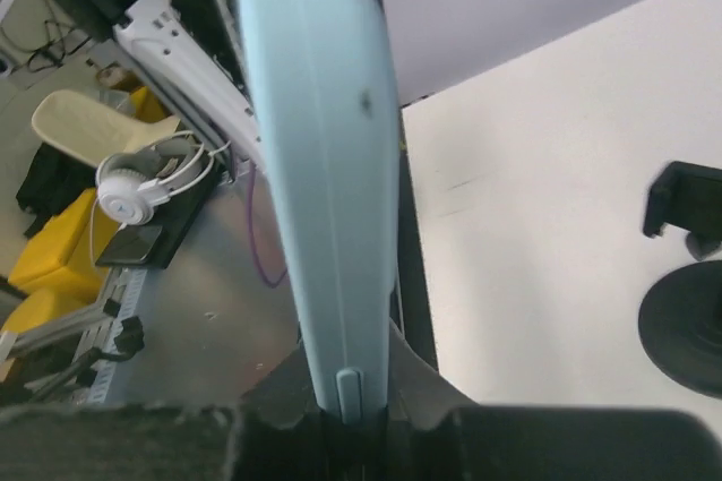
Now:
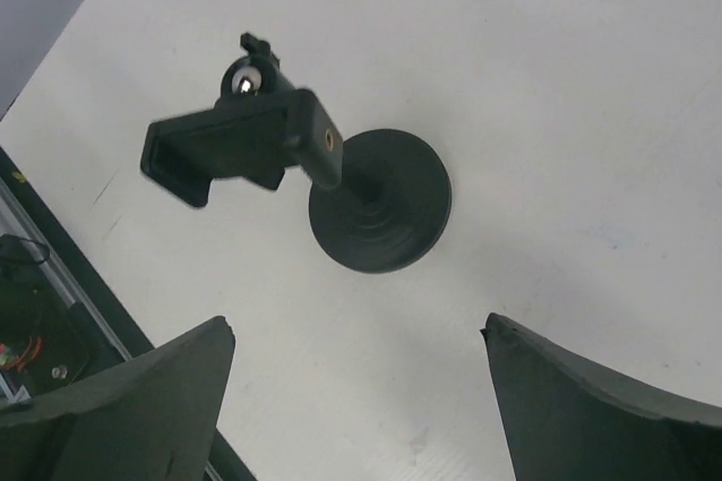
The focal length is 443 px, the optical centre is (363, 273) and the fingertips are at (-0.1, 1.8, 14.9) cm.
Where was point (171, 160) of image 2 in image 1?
[669, 197]
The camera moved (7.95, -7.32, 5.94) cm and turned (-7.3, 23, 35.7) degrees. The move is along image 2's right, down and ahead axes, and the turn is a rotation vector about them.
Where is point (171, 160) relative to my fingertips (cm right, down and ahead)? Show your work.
In image 1: (669, 197)
Lens distortion: small
Corrected for the turn = (669, 197) rotated by (7.3, -23, -35.7) degrees = (369, 55)
Parallax in x = 369 - 171 = 198 px
Pixels from centre = 369 - 363 = 6 px
Depth = (focal length * move right - pixels from centre * move ahead) / parallax = (443 * 7.95 - 6 * 5.94) / 198 = (3521.85 - 35.64) / 198 = 3486.21 / 198 = 17.6 cm
Right of the camera = (x - centre x) * depth / focal length = (171 - 363) * 17.6 / 443 = -7.6 cm
Down from the camera = (y - centre y) * depth / focal length = (160 - 273) * 17.6 / 443 = -4.5 cm
From the fingertips = (right, down, depth) - fingertips = (-7.6, -4.5, 17.6) - (-0.1, 1.8, 14.9) = (-7.5, -6.3, 2.7) cm
Between the fingers? no
